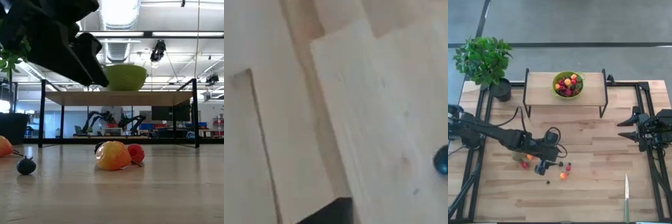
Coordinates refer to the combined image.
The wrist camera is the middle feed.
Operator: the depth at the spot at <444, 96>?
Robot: 231 mm
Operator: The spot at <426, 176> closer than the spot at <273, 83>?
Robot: yes
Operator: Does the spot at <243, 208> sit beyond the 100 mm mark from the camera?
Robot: yes
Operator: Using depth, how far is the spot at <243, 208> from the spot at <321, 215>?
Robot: 164 mm
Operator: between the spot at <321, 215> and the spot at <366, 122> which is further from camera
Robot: the spot at <366, 122>
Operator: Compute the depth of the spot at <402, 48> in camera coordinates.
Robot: 258 mm
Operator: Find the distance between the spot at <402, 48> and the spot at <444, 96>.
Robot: 46 mm
